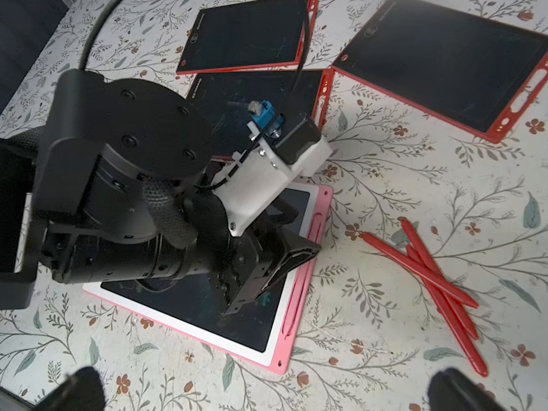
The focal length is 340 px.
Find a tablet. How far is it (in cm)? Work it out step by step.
Position in the image: (462, 65)
Edges: (370, 18), (536, 95)
Apparent size = √((536 − 370)² + (95 − 18)²) = 183 px
True size ≈ 22.2 cm
Depth = focal length × true size / apparent size = 340 × 22.2 / 183 = 41.2 cm
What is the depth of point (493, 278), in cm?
29.6
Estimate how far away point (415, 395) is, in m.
0.28
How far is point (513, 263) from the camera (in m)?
0.30
